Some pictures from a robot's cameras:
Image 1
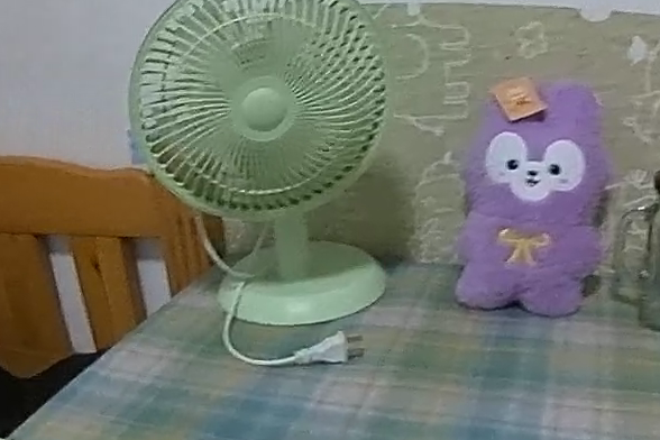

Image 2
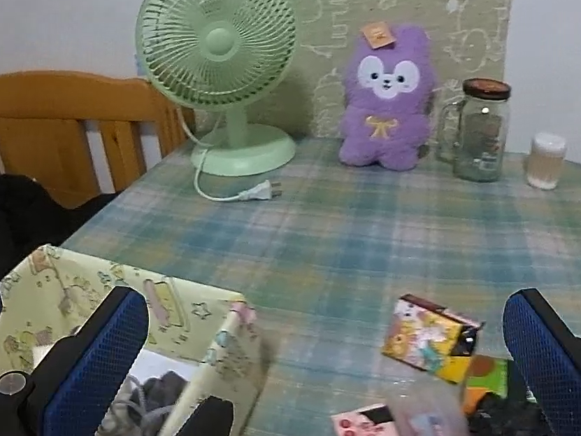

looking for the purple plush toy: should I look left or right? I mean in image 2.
Right.

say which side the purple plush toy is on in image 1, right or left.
Right.

